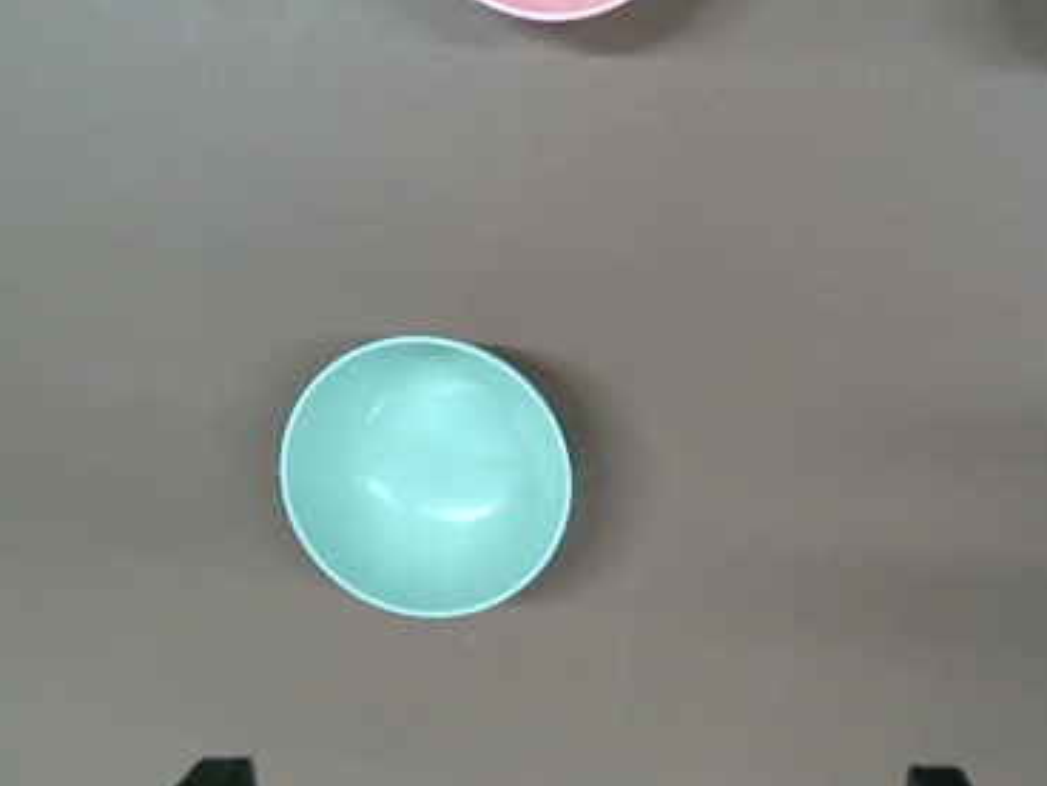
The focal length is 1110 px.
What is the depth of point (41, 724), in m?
0.60
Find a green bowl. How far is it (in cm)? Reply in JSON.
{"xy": [425, 482], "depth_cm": 55.6}
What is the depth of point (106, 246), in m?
0.54
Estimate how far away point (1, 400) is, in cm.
55.8
